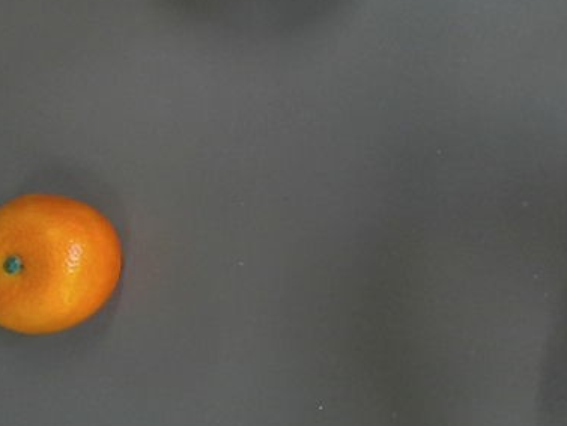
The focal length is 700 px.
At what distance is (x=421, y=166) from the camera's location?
0.369m

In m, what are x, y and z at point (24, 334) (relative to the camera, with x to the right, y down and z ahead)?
(-0.146, 0.069, 0.415)

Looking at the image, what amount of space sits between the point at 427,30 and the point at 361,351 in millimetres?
177

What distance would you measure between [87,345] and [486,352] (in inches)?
8.71

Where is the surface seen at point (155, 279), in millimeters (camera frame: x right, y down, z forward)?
(-71, 37, 399)

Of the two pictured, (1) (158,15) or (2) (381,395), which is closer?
(2) (381,395)

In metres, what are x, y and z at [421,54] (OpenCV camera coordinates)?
(0.075, -0.086, 0.369)

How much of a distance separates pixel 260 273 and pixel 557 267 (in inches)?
6.26

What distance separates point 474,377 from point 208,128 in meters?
0.198

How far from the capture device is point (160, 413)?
0.398 m

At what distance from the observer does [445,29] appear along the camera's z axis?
0.367m

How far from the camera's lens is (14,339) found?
41.6 cm

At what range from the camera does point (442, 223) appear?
1.203 feet

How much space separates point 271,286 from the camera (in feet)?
1.266

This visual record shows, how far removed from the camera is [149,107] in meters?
0.401

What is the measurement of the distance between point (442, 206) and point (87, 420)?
23.1 cm

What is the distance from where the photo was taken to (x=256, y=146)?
0.388 m

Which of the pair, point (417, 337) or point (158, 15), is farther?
point (158, 15)

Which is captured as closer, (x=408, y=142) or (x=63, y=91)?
(x=408, y=142)

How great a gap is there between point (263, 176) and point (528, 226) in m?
0.146

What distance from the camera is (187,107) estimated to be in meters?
0.396
